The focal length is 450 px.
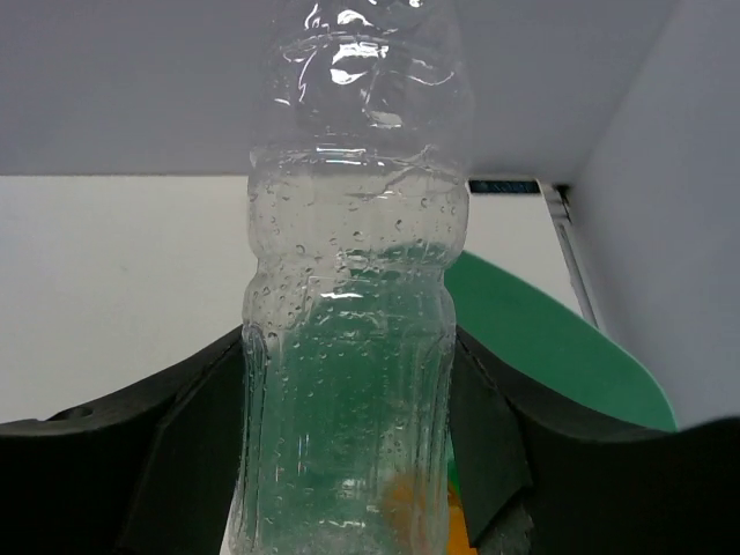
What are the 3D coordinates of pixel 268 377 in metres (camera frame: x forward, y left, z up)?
(0.126, 0.028, -0.026)

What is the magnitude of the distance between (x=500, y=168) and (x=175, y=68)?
463 mm

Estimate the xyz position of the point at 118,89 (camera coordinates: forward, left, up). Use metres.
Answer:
(0.555, 0.312, 0.241)

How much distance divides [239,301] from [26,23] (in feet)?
1.241

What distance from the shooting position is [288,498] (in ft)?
0.387

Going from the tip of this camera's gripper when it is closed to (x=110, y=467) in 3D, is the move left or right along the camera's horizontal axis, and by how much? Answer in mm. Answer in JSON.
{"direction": "left", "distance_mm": 31}

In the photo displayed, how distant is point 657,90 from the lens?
0.524m

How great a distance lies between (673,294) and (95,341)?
667mm

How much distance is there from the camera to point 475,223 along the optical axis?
2.141 feet

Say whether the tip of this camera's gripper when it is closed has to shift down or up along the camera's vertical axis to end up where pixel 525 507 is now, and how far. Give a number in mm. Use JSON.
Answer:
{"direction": "down", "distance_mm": 19}

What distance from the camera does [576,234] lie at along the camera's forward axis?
681 mm

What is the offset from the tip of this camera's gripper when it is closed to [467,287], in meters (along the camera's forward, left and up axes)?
(0.160, -0.073, 0.015)

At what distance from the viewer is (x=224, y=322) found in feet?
1.806

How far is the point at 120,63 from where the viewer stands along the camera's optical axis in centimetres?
52.7

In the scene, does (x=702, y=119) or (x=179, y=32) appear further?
(x=179, y=32)

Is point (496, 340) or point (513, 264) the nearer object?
point (496, 340)

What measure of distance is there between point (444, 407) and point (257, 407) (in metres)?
0.057

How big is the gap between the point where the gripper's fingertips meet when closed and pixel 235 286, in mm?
460

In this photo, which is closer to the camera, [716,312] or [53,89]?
[716,312]

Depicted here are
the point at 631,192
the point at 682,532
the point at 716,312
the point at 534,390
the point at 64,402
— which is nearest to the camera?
the point at 682,532

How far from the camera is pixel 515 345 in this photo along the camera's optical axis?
1.014ft

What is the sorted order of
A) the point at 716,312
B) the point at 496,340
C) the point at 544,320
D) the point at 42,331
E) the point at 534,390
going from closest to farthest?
the point at 534,390 → the point at 544,320 → the point at 496,340 → the point at 716,312 → the point at 42,331

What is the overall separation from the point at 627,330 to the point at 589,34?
0.364 m

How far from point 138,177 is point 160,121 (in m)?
0.114

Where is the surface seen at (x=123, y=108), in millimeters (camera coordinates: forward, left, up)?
(577, 318, 227)

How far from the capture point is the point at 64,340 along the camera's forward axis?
1.735 ft

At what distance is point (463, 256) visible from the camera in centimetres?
29.5
